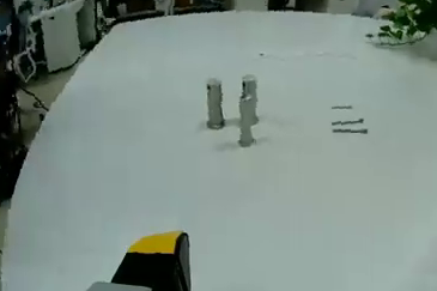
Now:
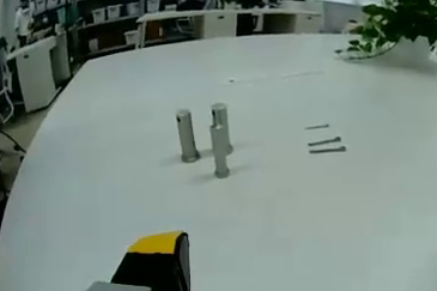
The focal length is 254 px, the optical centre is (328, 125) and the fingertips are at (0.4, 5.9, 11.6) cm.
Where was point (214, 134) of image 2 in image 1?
[243, 105]
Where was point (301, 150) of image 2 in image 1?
[324, 128]
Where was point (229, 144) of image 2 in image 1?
[255, 115]
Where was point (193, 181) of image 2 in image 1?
[217, 149]
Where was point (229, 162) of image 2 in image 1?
[255, 133]
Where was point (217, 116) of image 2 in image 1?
[247, 87]
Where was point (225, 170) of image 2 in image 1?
[250, 140]
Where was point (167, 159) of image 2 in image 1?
[192, 126]
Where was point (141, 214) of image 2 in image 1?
[166, 183]
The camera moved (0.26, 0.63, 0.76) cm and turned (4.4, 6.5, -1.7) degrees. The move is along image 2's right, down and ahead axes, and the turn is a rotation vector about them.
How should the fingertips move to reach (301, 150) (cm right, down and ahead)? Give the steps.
In image 1: (324, 128)
Lens distortion: small
Without the rotation = (324, 128) rotated by (-4.4, -6.5, 1.7) degrees = (295, 147)
Disparity in x = 295 - 301 = -6 px, too small to triangulate
Depth ≈ 34.6 cm
Right of the camera = (x - centre x) * depth / focal length = (301 - 328) * 34.6 / 254 = -3.7 cm
Down from the camera = (y - centre y) * depth / focal length = (150 - 125) * 34.6 / 254 = 3.4 cm
From the fingertips = (right, down, depth) - fingertips = (-3.7, 3.4, 34.6) - (0.4, 5.9, 11.6) = (-4.1, -2.5, 23.0) cm
Between the fingers? no
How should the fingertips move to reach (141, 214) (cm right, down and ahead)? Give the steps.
In image 1: (166, 183)
Lens distortion: too large to triangulate
Depth ≈ 19.7 cm
Right of the camera ≈ -19.2 cm
Down from the camera ≈ 9.2 cm
From the fingertips = (right, down, depth) - fingertips = (-19.2, 9.2, 19.7) - (0.4, 5.9, 11.6) = (-19.6, 3.3, 8.1) cm
Between the fingers? no
